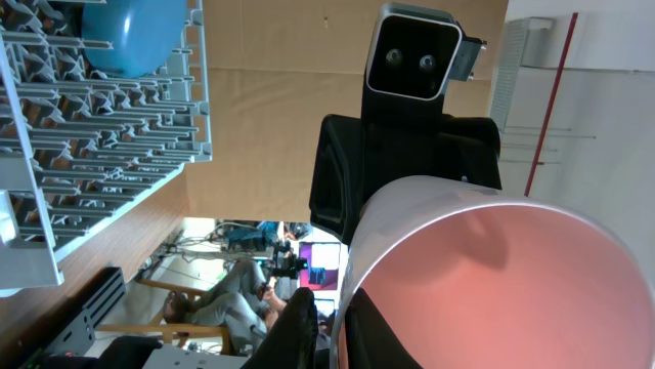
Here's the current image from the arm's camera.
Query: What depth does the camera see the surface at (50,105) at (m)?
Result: 0.413 m.
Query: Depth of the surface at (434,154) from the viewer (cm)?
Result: 19.3 cm.
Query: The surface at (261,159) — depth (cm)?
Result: 87.5 cm.
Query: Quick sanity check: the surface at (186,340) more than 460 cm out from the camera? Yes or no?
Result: No.
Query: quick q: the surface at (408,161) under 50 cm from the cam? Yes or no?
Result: Yes.
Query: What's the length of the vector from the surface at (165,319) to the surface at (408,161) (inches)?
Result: 84.5 in.
